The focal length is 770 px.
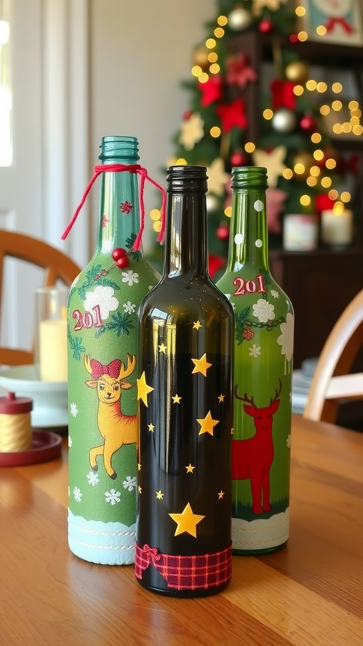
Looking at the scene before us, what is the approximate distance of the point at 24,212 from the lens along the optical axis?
282cm

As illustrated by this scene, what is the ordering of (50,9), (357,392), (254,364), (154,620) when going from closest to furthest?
(154,620) < (254,364) < (357,392) < (50,9)

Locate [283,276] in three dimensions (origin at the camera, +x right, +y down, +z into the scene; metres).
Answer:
(0.35, -0.16, 2.64)

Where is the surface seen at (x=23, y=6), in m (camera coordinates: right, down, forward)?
(-0.56, -1.11, 2.70)

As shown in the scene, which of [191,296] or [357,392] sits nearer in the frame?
[191,296]

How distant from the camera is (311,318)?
8.90 ft

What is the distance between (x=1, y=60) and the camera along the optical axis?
2748mm

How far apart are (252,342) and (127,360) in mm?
93

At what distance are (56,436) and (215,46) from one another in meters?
2.30

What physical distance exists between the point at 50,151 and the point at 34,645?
2.55 metres

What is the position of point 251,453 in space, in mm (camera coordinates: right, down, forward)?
(51, 95, 558)

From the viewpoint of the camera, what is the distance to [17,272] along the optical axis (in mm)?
2787

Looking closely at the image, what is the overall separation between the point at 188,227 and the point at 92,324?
98 millimetres

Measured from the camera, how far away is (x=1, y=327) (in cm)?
279

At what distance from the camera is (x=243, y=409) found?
554 mm

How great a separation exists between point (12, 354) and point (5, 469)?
1.83 feet

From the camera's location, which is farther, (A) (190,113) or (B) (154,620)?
(A) (190,113)

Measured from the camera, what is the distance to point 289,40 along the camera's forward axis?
9.18 feet

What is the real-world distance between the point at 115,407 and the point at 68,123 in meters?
2.43

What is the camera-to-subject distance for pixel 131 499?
54 centimetres

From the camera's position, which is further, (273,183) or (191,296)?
(273,183)

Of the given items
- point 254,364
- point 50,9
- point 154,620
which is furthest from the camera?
point 50,9

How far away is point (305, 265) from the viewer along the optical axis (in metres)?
2.68
